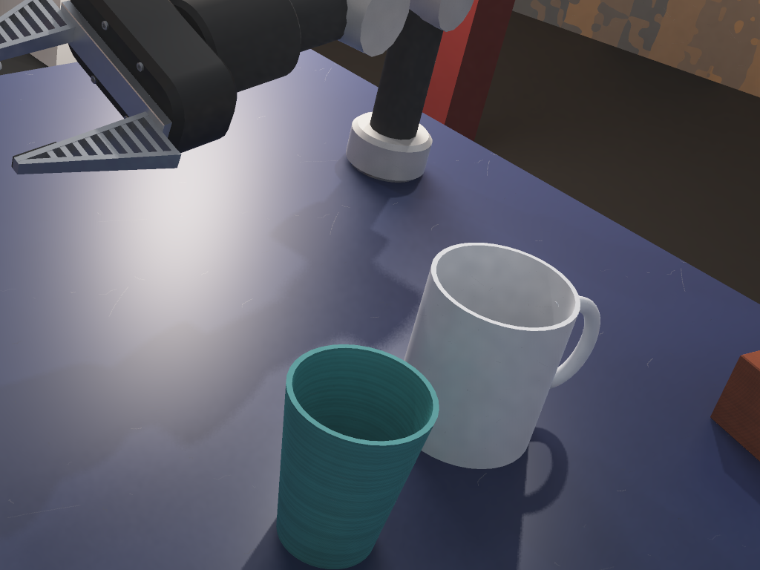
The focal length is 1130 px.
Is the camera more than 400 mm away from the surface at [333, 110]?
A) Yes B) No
A
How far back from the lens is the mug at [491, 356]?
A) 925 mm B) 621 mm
B
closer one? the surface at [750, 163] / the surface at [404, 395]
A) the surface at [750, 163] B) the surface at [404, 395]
B
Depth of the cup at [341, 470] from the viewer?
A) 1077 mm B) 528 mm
B
